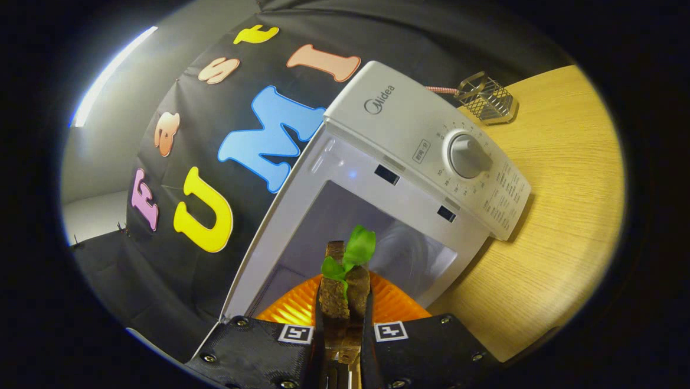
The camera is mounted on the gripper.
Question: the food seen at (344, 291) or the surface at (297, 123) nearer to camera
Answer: food seen at (344, 291)

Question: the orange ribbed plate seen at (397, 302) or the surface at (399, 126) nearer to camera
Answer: orange ribbed plate seen at (397, 302)

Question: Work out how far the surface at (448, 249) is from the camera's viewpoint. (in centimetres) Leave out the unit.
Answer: 20.3

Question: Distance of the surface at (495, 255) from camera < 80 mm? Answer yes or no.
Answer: no

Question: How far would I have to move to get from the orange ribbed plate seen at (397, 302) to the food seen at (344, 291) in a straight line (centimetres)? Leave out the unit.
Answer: 3.2

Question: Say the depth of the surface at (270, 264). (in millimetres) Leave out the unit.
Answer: 170

